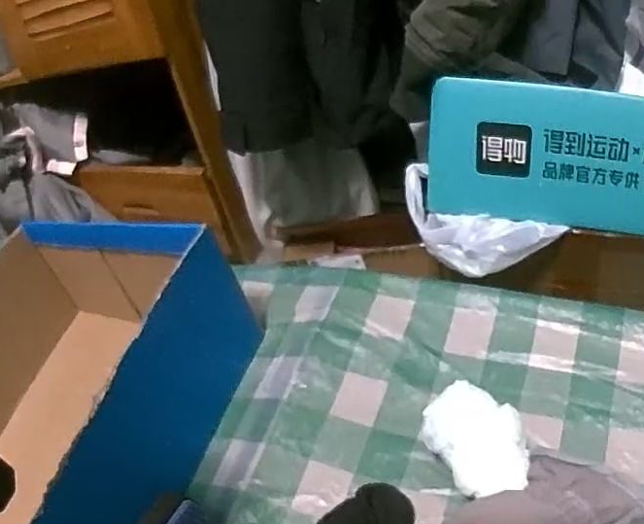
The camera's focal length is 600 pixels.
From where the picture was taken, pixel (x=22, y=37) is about 93.1cm away.
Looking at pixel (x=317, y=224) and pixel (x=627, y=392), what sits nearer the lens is pixel (x=627, y=392).
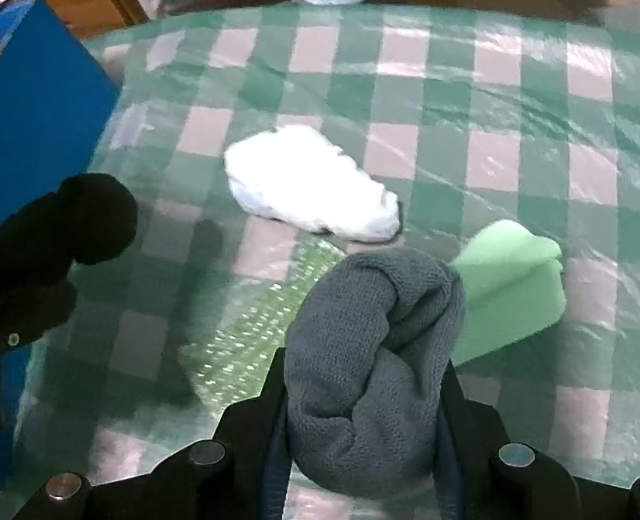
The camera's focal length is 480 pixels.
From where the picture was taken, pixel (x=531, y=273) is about 23.2cm away.
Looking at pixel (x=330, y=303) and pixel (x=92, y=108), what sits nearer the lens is pixel (x=330, y=303).
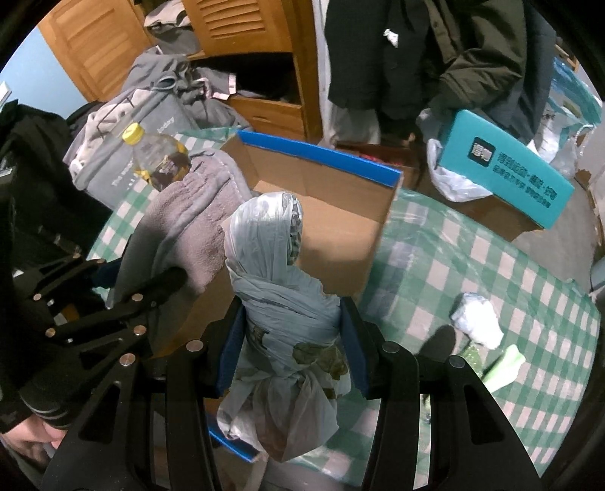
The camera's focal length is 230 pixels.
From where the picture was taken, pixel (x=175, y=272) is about 14.7cm away.
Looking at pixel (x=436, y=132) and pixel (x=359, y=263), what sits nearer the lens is pixel (x=359, y=263).
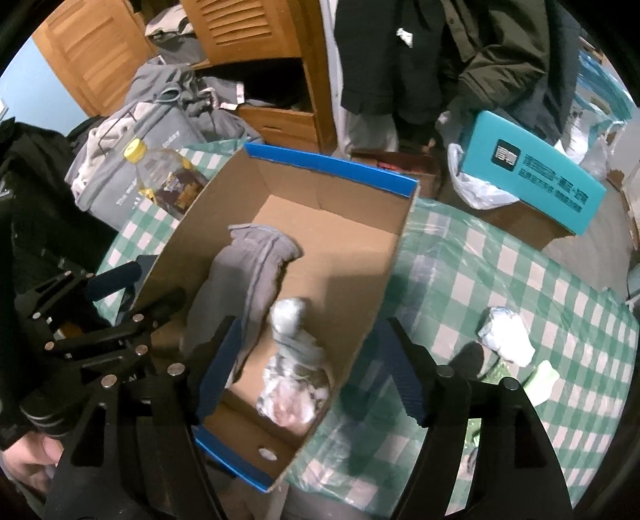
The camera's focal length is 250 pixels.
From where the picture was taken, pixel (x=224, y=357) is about 9.0cm away.
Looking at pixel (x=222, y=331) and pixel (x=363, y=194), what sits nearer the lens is pixel (x=222, y=331).
